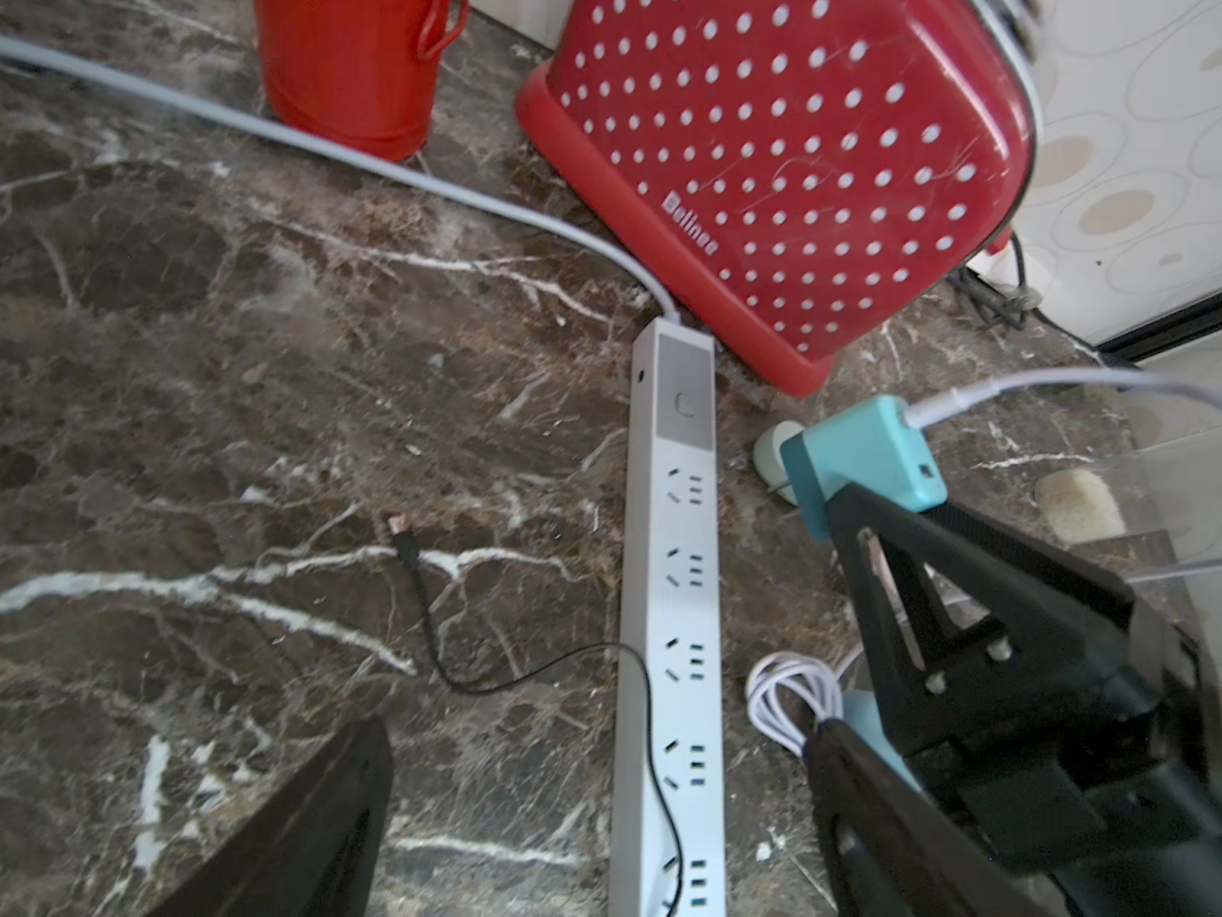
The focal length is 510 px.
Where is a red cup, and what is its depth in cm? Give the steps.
Pixel: (352, 55)
Opposite edges: (264, 80), (435, 80)
Span in pixels = 435 - 264 = 171 px
Real span ≈ 8.8 cm
Depth = focal length * real span / span in pixels = 510 * 8.8 / 171 = 26.2 cm
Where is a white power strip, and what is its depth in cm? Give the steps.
Pixel: (668, 600)
Opposite edges: (621, 618), (719, 618)
Span in pixels = 719 - 621 = 98 px
Real span ≈ 5.0 cm
Depth = focal length * real span / span in pixels = 510 * 5.0 / 98 = 26.0 cm
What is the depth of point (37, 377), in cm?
20.5
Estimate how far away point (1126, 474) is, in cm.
56.7
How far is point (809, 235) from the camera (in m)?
0.287
